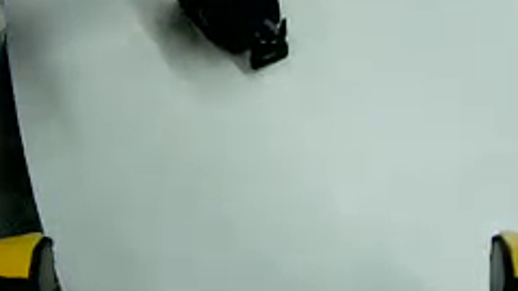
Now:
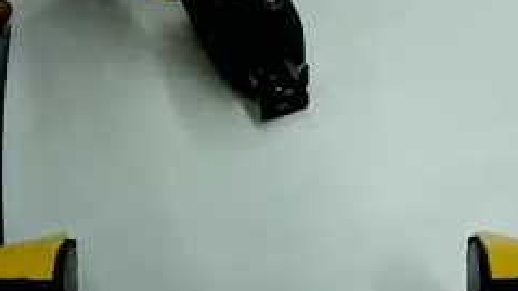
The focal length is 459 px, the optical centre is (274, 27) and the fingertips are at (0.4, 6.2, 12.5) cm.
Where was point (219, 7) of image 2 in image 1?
out of view
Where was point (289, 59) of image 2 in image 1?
[268, 18]
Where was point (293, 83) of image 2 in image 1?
[274, 36]
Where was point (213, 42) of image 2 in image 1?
[203, 9]
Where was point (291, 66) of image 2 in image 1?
[270, 23]
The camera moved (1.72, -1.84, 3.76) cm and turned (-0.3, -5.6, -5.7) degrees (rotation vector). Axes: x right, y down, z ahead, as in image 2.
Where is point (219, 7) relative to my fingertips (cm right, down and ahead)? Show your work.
In image 1: out of view, so can't triangulate
Depth: about 19.4 cm
Right of the camera = (x - centre x) * depth / focal length = (219 - 274) * 19.4 / 459 = -2.3 cm
Down from the camera = (y - centre y) * depth / focal length = (7 - 27) * 19.4 / 459 = -0.8 cm
Offset = (right, down, depth) - fingertips = (-2.3, -0.8, 19.4) - (0.4, 6.2, 12.5) = (-2.7, -7.0, 6.9) cm
Would the fingertips close on that exact spot? no
